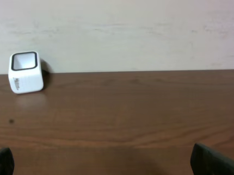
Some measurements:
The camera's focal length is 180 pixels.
Advance the TCP 80 cm along its approach direction: would it remain short of the scanner at column 25, row 71?
no
teleop check: sideways distance from claw to the scanner at column 25, row 71, in cm?
left by 20.2 cm
